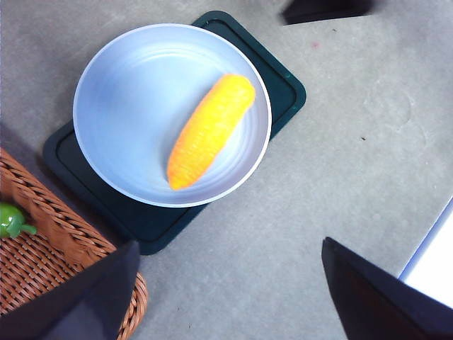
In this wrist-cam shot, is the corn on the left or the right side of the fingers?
Left
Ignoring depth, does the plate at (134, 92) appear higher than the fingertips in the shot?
Yes
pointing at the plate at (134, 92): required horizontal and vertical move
11.0 cm to the left and 2.7 cm up
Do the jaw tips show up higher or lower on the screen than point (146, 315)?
Higher
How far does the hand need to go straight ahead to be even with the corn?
Roughly 20.5 cm
